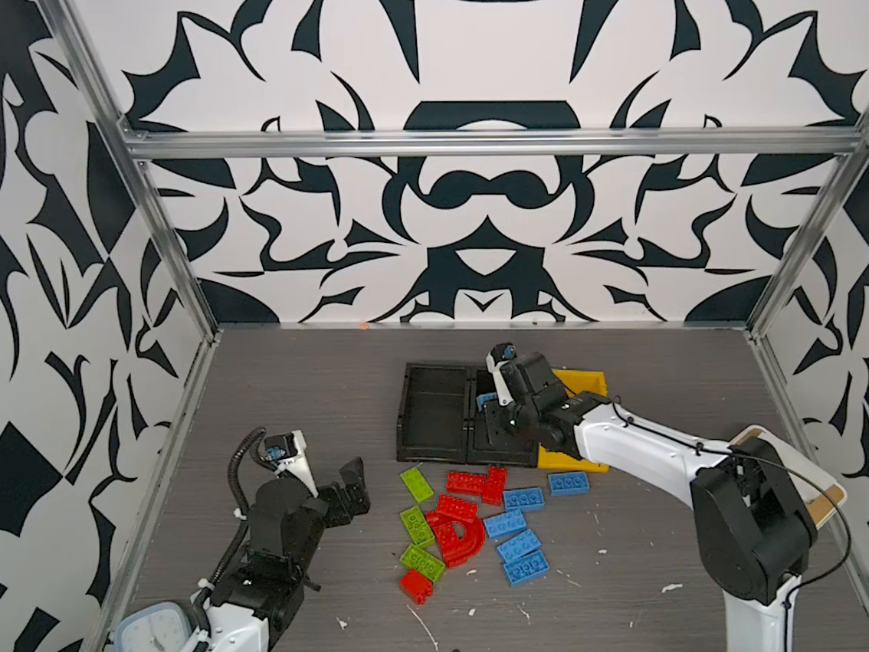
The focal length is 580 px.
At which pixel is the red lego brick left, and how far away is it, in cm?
(464, 483), 97.8 cm
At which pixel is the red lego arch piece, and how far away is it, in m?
(460, 532), 0.933 m
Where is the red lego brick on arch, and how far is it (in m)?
(450, 505), 0.934 m
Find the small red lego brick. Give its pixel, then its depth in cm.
(416, 585), 87.5 cm
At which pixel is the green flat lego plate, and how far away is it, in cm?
(413, 479), 99.8 cm
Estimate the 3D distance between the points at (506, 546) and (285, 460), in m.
0.383
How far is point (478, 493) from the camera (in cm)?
96.7
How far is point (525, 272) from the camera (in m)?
1.184
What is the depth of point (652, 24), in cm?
83.9
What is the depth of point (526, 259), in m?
1.163
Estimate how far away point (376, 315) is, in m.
1.261
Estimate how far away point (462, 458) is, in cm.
99.4
